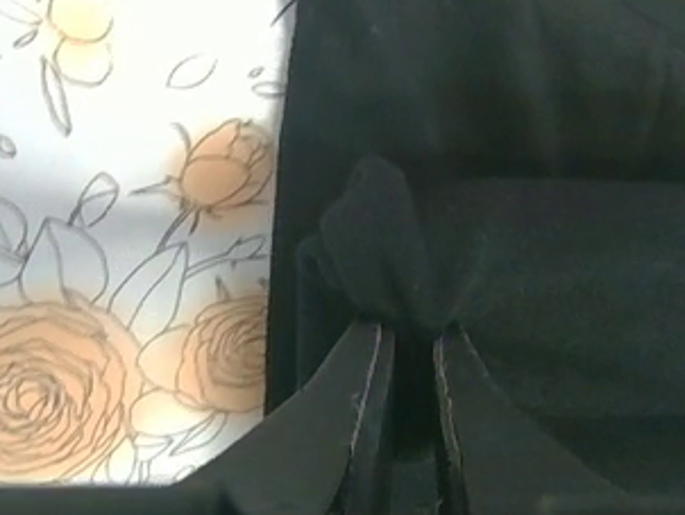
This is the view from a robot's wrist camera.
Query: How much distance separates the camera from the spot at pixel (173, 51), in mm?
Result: 161 millimetres
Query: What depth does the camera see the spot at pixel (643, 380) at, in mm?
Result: 171 millimetres
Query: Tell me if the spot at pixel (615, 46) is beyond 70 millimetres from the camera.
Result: Yep
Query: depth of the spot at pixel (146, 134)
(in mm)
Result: 164 millimetres
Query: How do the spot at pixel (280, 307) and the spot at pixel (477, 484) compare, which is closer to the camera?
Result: The spot at pixel (477, 484)
